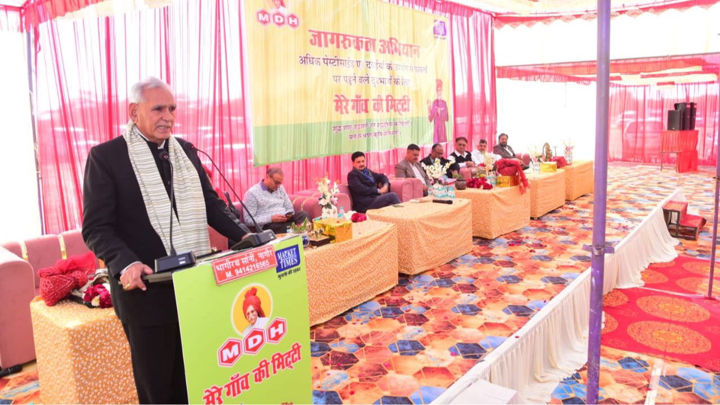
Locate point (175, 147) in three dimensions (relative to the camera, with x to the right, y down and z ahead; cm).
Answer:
(-64, -19, 167)

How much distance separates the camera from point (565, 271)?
14.7 feet

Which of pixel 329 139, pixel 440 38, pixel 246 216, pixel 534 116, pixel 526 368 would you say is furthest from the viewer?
pixel 534 116

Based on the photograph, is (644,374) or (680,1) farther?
(680,1)

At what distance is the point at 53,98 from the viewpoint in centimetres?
357

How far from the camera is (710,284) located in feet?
12.5

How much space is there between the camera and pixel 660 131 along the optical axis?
1427 centimetres

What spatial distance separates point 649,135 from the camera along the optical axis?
47.6 feet

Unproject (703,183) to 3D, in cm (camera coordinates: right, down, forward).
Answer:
(731, -40, 1027)

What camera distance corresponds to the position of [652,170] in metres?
12.8

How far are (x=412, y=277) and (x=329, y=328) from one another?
1.26 m

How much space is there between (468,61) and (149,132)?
7339mm

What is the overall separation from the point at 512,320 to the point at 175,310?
2578 mm

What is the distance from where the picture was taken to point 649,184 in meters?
9.99

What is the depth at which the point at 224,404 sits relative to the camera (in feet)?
4.89

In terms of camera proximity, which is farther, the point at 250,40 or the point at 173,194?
the point at 250,40

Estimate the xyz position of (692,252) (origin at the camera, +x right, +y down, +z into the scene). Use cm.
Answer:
(364, 55, 528)

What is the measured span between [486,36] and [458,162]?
268 centimetres

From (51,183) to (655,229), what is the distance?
5818mm

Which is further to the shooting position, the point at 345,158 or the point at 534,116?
the point at 534,116

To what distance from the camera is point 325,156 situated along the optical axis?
543 centimetres

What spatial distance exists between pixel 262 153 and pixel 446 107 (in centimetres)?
366

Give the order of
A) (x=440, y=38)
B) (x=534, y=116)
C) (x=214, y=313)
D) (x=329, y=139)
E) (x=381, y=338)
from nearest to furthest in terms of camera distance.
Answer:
(x=214, y=313) → (x=381, y=338) → (x=329, y=139) → (x=440, y=38) → (x=534, y=116)
